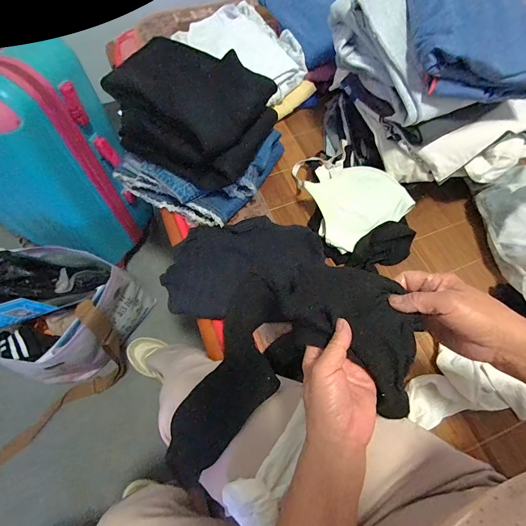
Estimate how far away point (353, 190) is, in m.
0.56
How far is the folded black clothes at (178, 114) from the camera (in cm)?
53.7
